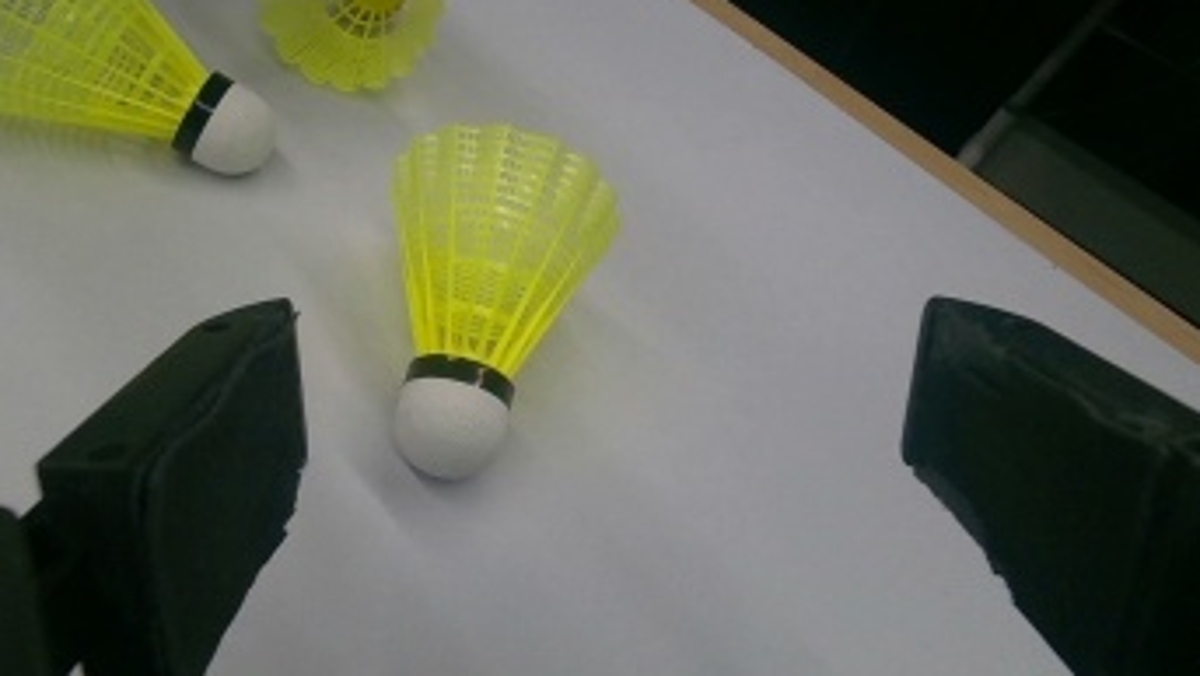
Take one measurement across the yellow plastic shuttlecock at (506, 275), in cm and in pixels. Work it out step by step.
Physical size ≈ 6.9 cm
Edges: (504, 127), (508, 407)
Size in the image = √((508 − 504)² + (407 − 127)²) = 280 px
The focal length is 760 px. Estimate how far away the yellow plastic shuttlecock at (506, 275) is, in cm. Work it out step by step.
Distance = focal length × physical size / size in the image = 760 × 6.9 / 280 = 18.7 cm
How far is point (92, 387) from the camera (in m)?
0.171
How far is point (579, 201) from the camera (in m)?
0.193
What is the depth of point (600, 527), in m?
0.189
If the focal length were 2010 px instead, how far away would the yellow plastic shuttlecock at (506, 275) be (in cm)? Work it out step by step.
Distance = focal length × physical size / size in the image = 2010 × 6.9 / 280 = 49.5 cm
